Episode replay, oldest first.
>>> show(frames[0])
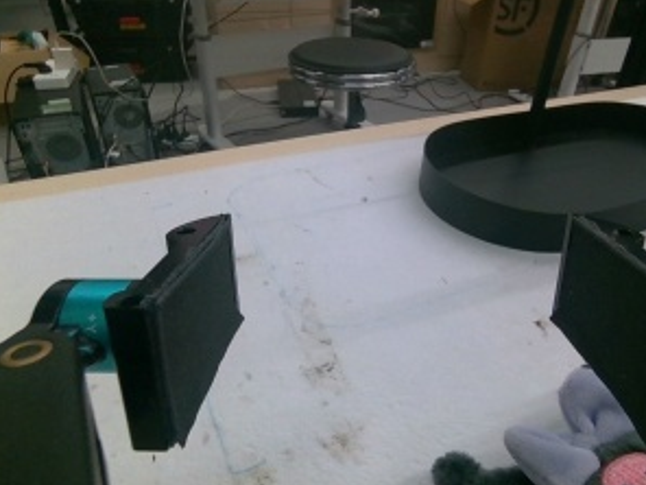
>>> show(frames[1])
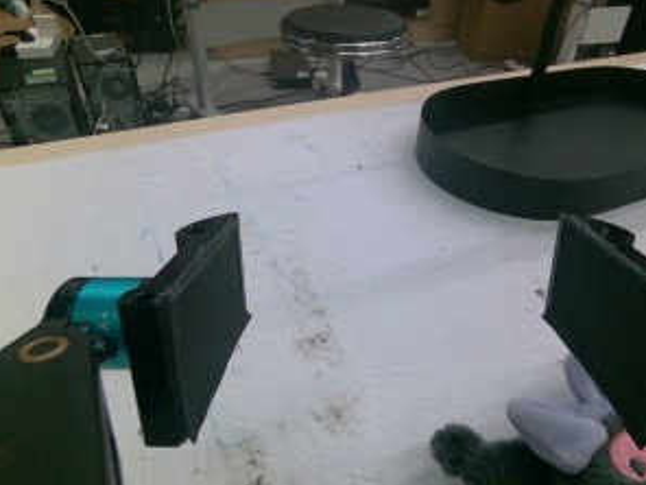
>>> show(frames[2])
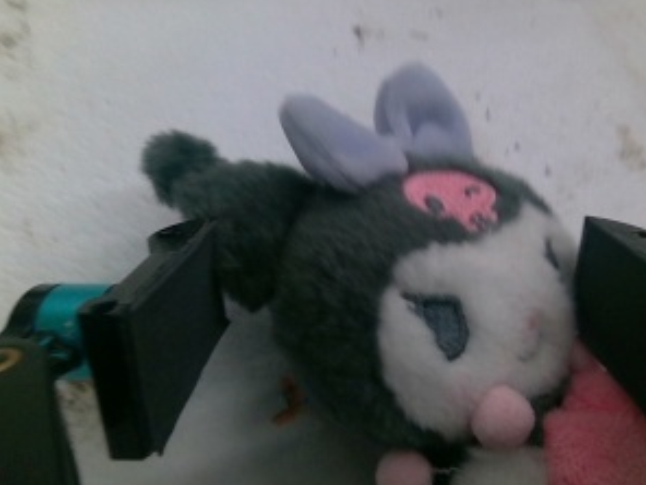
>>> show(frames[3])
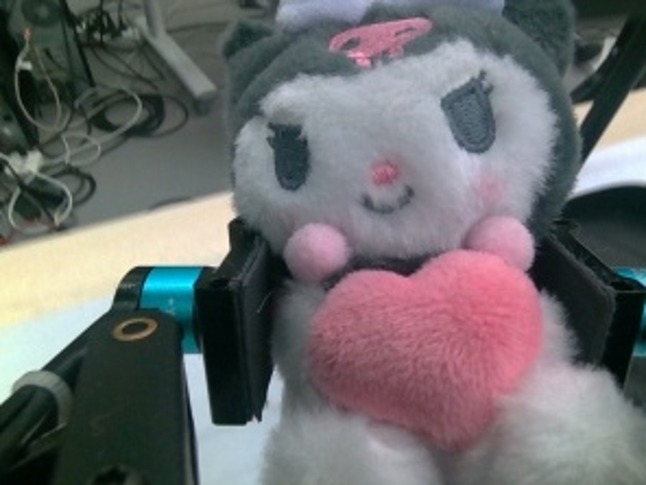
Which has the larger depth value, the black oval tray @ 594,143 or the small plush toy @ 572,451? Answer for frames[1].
It's the black oval tray.

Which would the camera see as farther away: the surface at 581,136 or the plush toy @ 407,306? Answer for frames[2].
The surface at 581,136 is farther.

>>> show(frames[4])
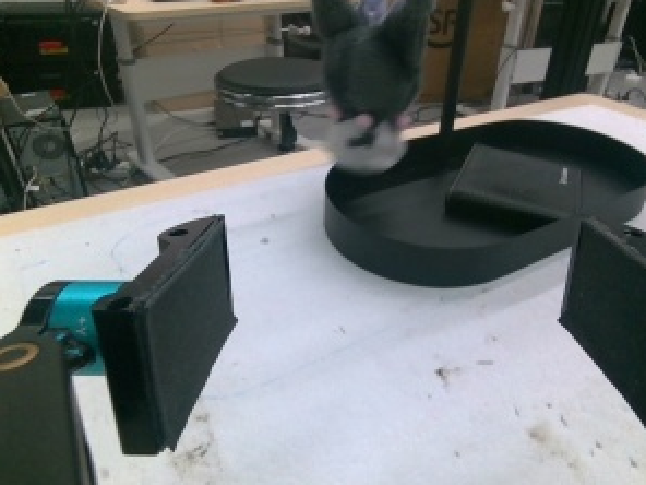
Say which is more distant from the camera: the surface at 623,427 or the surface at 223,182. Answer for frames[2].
the surface at 223,182

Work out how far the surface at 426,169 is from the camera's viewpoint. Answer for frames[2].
0.098 metres from the camera.

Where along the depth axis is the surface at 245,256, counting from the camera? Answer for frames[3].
The depth is 0.088 metres.

